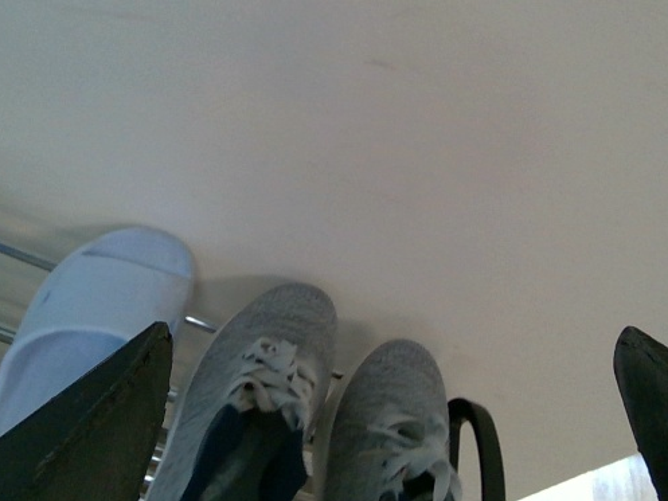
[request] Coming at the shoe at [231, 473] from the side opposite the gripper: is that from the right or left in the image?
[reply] left
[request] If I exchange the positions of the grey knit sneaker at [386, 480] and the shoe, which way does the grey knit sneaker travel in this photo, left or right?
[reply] left
